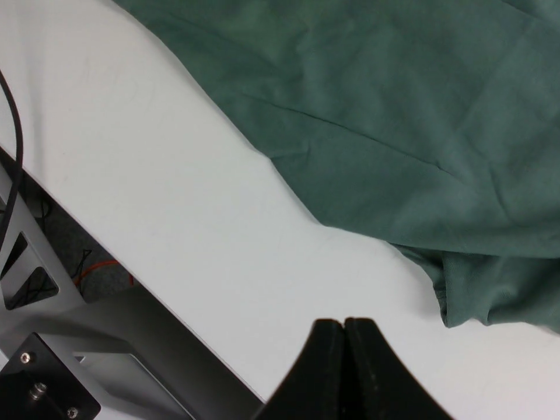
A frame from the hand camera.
the spot at pixel column 106, row 160 depth	38.0 centimetres
the spot at pixel column 179, row 48 or the spot at pixel column 410, row 360 in front	The spot at pixel column 410, row 360
nearer the camera, the spot at pixel column 396, row 294 or the spot at pixel column 559, row 259	The spot at pixel column 559, row 259
